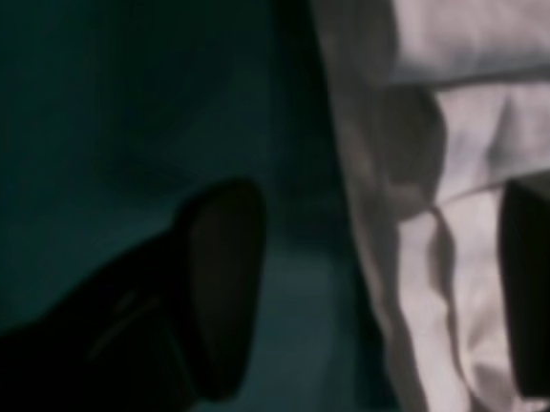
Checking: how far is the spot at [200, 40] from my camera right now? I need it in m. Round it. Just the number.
0.16
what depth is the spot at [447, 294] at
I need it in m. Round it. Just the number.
0.17
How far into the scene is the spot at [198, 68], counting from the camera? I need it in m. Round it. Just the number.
0.16
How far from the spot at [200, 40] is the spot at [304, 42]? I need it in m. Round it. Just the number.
0.03
